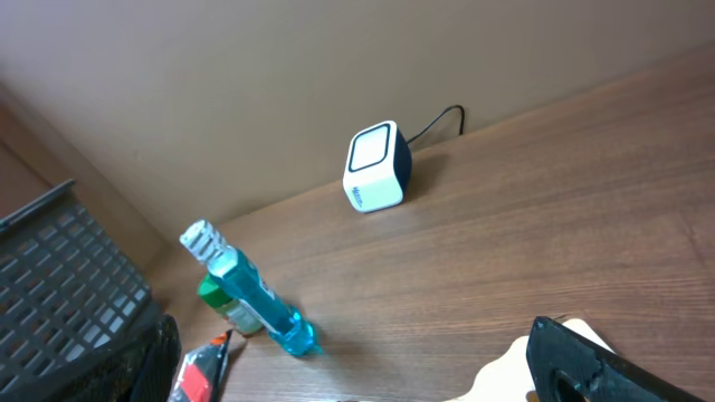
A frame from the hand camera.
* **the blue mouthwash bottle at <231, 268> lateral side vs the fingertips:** left
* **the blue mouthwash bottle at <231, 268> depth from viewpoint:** 13 inches
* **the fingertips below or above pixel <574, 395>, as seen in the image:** above
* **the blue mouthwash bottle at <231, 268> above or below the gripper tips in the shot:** above
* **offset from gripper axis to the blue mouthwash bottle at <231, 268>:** 4 inches to the left, then 5 inches down
